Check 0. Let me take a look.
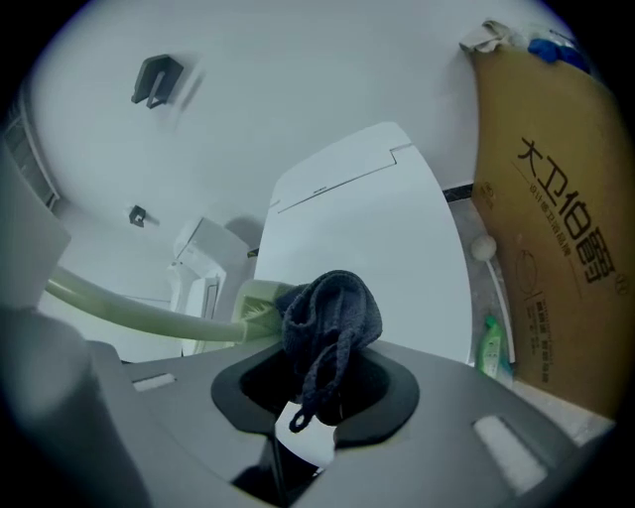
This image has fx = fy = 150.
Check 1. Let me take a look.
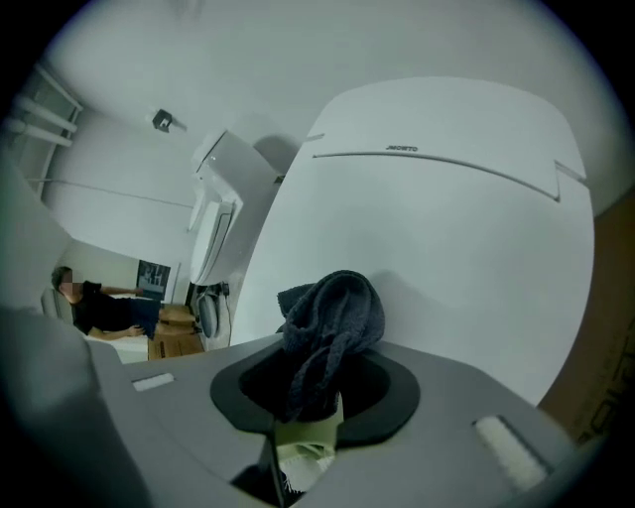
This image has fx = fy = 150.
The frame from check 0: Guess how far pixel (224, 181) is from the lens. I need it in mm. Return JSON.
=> {"estimate_mm": 610}
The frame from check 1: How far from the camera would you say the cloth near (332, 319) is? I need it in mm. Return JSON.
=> {"estimate_mm": 84}
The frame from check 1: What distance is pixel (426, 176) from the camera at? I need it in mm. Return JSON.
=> {"estimate_mm": 110}
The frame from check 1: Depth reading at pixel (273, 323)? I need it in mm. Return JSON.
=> {"estimate_mm": 187}
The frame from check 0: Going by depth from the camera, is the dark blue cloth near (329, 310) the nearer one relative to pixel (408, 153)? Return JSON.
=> {"estimate": true}
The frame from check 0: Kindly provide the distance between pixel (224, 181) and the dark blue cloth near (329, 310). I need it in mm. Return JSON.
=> {"estimate_mm": 807}
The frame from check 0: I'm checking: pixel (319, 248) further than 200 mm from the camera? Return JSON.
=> {"estimate": true}
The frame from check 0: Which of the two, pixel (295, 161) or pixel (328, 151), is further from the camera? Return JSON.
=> {"estimate": "pixel (295, 161)"}
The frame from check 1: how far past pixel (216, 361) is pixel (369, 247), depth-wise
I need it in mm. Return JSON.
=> {"estimate_mm": 78}
